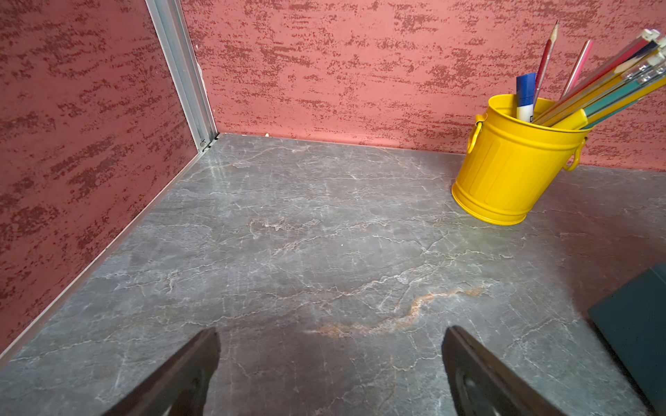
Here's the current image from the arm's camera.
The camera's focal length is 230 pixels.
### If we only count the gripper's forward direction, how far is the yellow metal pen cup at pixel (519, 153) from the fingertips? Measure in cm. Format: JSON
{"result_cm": 17.1}

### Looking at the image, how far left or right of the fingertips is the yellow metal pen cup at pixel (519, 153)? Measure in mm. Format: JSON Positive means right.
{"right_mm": 191}

